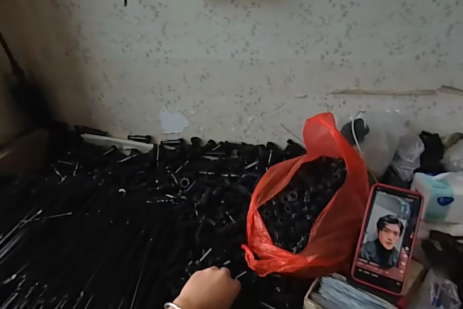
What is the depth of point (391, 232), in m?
0.48
